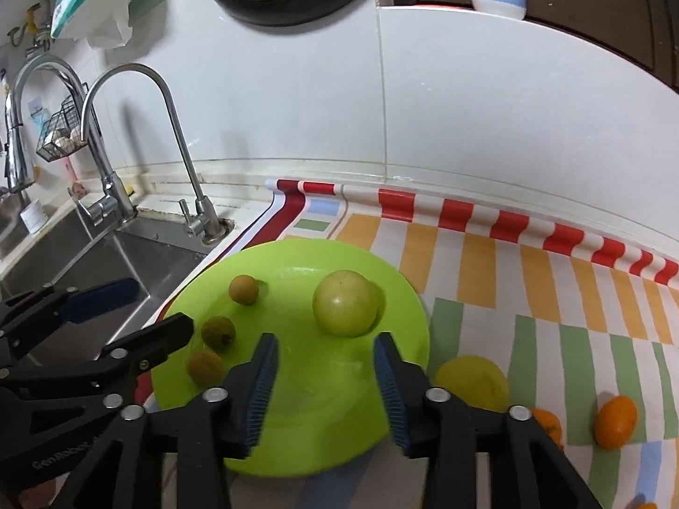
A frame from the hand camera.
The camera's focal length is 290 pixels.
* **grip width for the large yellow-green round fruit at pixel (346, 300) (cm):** 4.8
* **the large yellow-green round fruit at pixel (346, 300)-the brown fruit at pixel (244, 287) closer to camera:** large yellow-green round fruit
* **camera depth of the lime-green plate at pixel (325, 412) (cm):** 17.1
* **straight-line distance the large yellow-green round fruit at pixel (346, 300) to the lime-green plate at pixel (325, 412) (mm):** 78
